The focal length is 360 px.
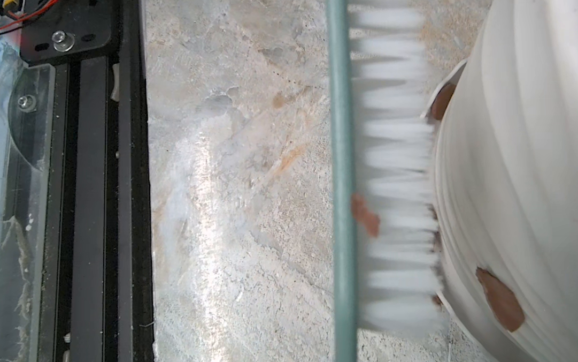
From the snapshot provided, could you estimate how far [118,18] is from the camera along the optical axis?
0.924 feet

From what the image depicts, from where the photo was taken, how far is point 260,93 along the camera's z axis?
252 mm

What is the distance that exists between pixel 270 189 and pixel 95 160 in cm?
12.3

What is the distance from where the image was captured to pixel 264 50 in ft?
0.851

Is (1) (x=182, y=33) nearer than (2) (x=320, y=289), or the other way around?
(2) (x=320, y=289)

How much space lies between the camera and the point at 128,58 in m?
0.274

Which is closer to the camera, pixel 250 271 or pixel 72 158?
pixel 250 271

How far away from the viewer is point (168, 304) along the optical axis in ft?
0.786

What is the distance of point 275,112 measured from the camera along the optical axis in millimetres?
248

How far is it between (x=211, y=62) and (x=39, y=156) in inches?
5.18

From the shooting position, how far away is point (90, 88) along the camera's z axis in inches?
10.79

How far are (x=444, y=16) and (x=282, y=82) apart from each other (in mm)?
127

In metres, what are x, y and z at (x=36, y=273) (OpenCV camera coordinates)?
(-0.159, 0.054, 0.257)

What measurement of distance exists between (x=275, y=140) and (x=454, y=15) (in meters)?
0.156

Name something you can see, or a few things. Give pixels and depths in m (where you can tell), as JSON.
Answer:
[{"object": "grey marbled counter", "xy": [205, 197], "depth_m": 0.244}, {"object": "ceramic pot", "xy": [555, 197]}, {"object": "white brush bristles", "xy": [398, 153]}]

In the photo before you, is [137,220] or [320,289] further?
[137,220]

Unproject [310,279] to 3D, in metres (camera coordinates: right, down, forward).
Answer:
(0.015, 0.056, 0.228)

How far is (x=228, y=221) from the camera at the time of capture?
240 millimetres
